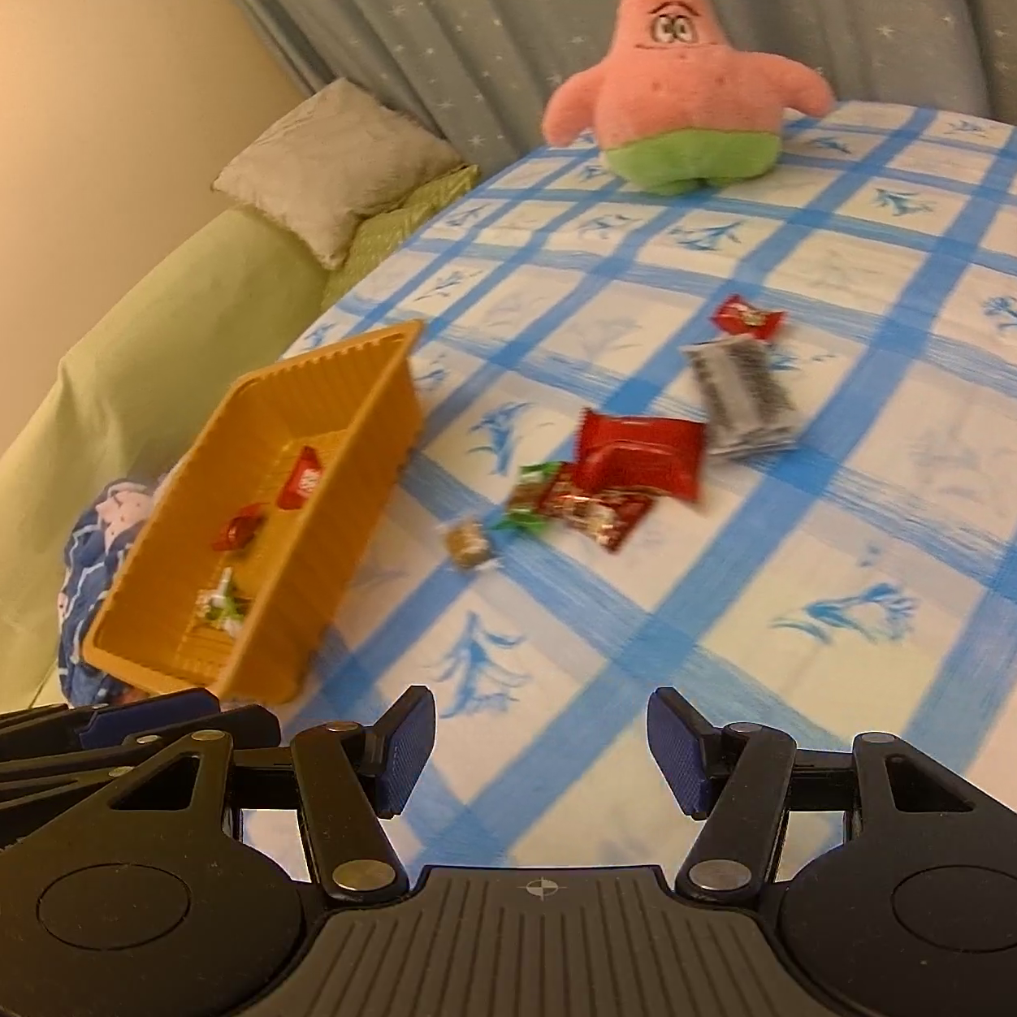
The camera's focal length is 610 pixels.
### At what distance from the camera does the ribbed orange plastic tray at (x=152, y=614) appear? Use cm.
38.0 cm

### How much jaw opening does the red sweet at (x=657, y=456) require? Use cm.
3.4 cm

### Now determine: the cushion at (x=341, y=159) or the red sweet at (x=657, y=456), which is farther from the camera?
the cushion

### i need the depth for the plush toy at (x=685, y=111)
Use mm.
368 mm

